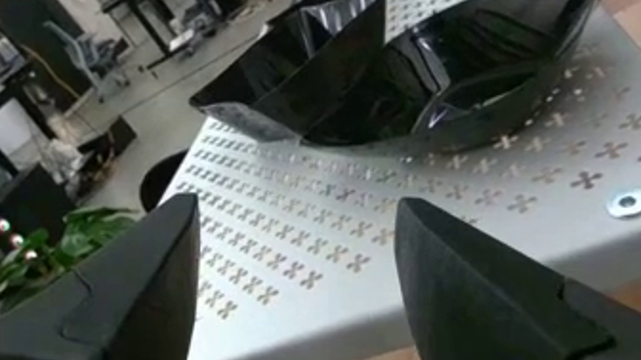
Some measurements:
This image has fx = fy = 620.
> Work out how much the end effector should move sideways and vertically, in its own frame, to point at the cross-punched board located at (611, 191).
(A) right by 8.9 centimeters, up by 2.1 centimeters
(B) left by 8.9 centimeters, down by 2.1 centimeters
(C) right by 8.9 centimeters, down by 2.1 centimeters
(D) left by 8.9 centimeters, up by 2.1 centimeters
(C)
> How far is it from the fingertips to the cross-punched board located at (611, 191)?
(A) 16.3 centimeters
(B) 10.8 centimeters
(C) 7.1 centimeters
(B)
